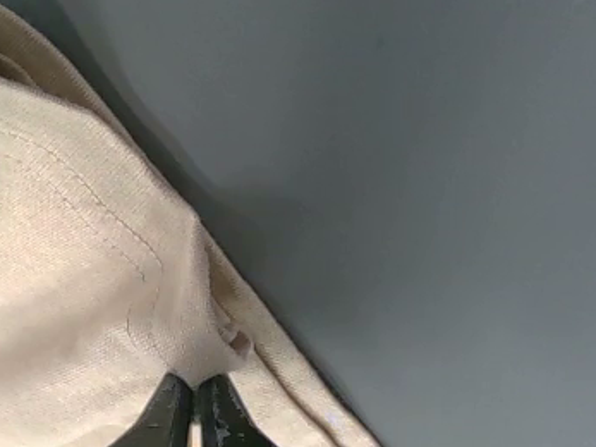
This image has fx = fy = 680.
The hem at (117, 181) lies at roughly 13.1 cm from the camera.
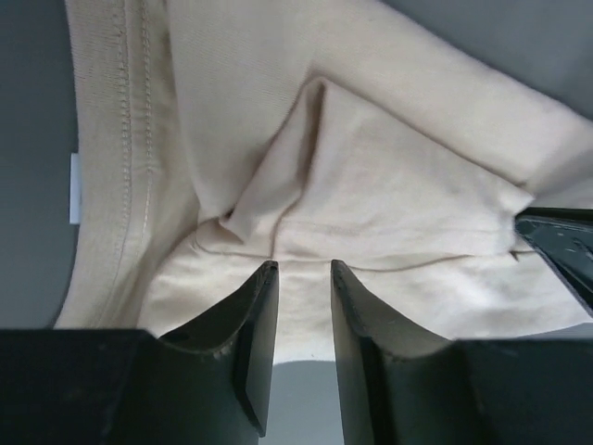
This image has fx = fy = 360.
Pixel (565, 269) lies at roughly 23.1 cm from the camera.
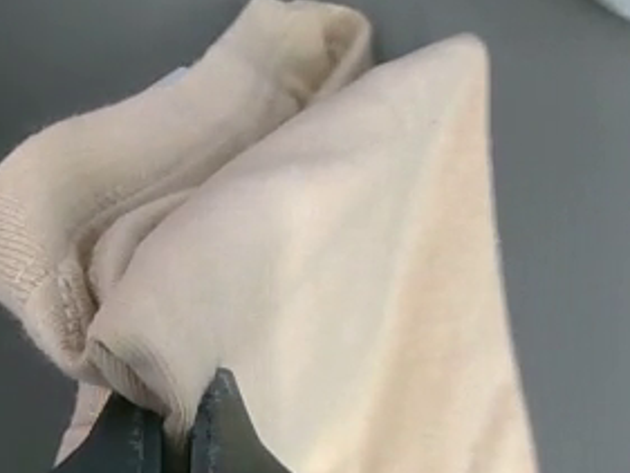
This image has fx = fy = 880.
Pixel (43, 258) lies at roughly 14.3 cm from the camera.
